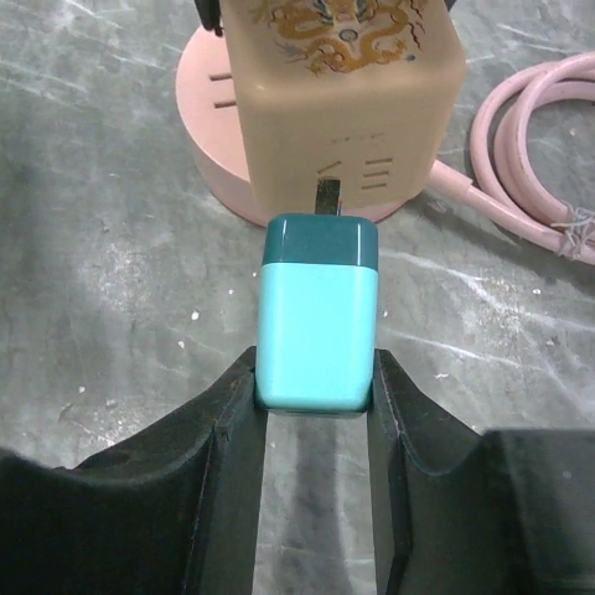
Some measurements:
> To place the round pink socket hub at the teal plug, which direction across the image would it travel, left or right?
right
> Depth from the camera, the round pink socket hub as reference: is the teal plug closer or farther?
closer
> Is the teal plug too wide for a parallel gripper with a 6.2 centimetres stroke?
nope
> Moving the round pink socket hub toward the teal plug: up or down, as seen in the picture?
down
